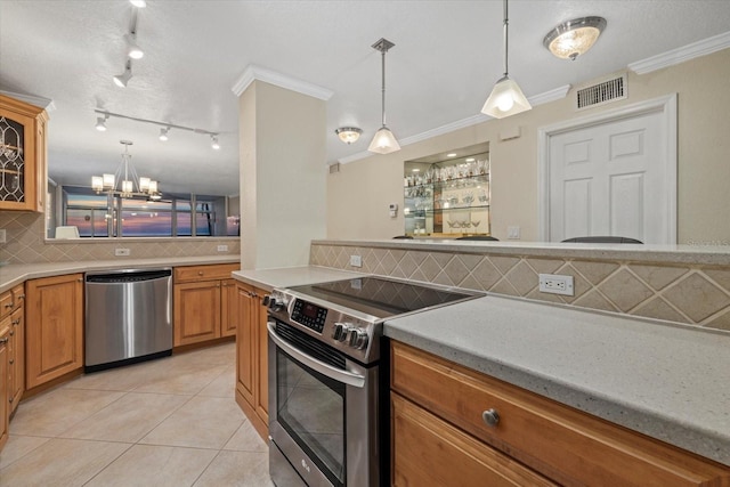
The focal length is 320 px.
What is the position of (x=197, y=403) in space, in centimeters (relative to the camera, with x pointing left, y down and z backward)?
(118, 112, -227)

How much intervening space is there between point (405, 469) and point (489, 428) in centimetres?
36

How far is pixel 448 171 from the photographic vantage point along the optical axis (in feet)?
12.9

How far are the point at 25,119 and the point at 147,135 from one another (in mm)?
1610

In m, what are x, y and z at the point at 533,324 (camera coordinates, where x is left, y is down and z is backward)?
(-0.52, 0.25, -0.99)

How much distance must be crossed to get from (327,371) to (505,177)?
113 inches

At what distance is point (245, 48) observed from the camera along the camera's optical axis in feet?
7.14

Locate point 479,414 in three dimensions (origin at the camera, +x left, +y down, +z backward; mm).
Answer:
(-274, 409, -769)

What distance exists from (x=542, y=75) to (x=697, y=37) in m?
0.90

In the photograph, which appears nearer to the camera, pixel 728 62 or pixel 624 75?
pixel 728 62

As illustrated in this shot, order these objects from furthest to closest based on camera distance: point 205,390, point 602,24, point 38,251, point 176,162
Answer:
point 176,162 → point 38,251 → point 205,390 → point 602,24

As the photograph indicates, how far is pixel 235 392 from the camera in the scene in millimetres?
2279

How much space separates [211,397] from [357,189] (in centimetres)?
355

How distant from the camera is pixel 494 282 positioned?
4.51ft

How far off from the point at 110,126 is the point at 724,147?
18.5 feet

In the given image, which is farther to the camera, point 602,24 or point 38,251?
point 38,251

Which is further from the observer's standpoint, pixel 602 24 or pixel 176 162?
pixel 176 162

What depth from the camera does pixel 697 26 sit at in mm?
2014

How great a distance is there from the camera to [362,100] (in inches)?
121

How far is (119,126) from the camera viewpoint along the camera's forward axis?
3.77 meters

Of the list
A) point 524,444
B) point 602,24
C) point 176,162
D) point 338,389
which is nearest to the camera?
point 524,444

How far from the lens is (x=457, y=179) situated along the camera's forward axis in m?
3.90

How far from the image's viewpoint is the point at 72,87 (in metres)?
2.71
